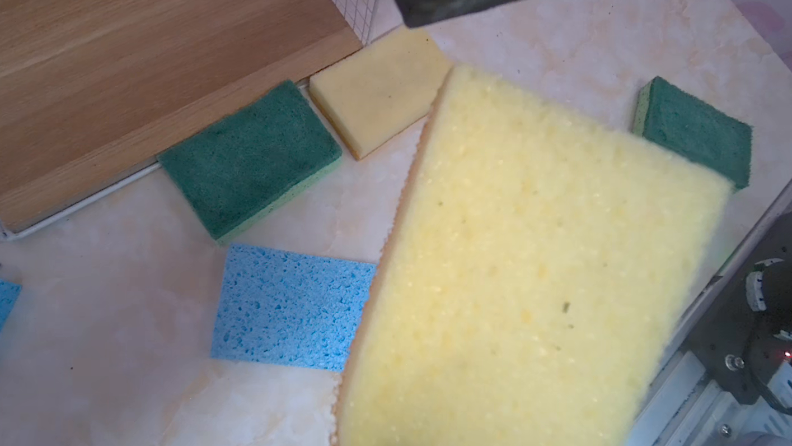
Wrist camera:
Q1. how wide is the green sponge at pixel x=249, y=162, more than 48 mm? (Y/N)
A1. Y

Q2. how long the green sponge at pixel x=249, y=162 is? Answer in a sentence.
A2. The real-world length of the green sponge at pixel x=249, y=162 comes to approximately 111 mm.

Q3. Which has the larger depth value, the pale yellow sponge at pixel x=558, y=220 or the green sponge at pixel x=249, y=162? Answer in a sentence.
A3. Measured from the camera, the farther of the pale yellow sponge at pixel x=558, y=220 and the green sponge at pixel x=249, y=162 is the green sponge.

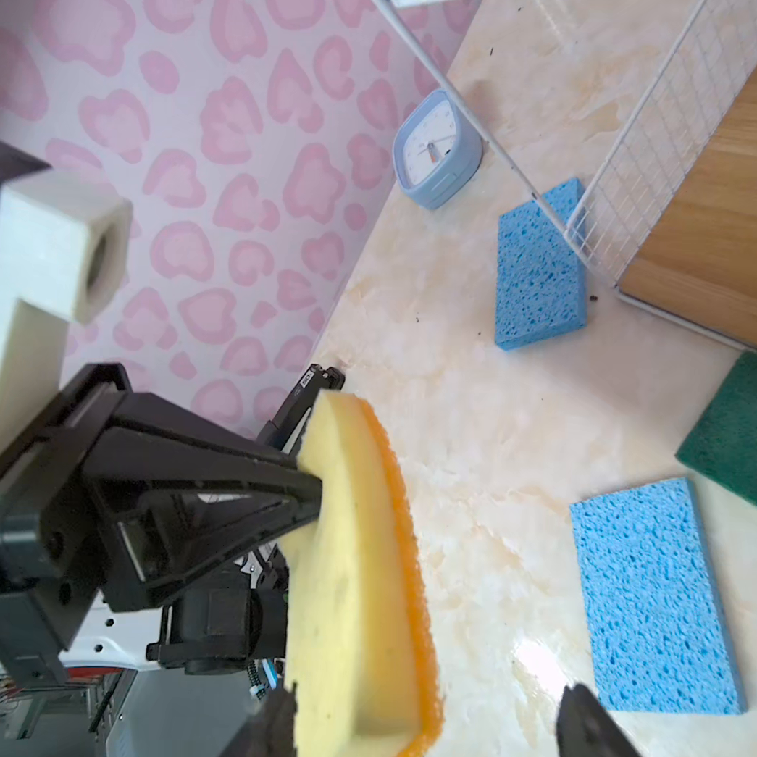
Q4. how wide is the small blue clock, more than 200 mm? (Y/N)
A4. N

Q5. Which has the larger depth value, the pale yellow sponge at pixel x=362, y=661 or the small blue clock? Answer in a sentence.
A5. Measured from the camera, the farther of the pale yellow sponge at pixel x=362, y=661 and the small blue clock is the small blue clock.

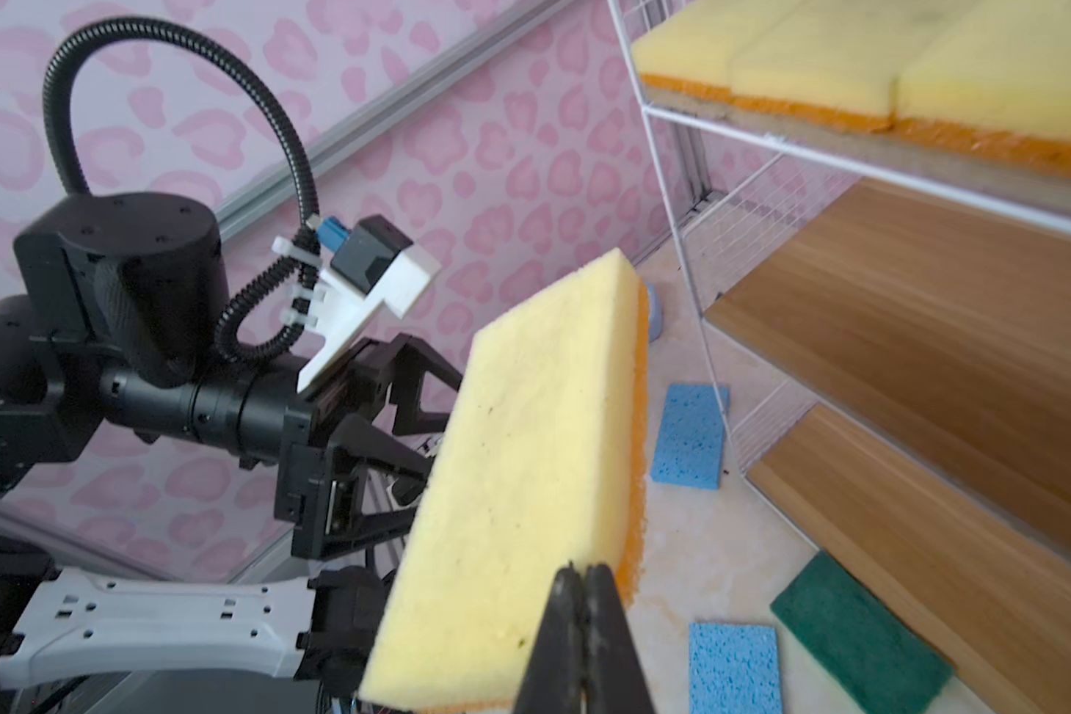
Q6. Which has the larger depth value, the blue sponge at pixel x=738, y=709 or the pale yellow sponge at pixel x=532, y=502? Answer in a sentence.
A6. Measured from the camera, the farther of the blue sponge at pixel x=738, y=709 and the pale yellow sponge at pixel x=532, y=502 is the blue sponge.

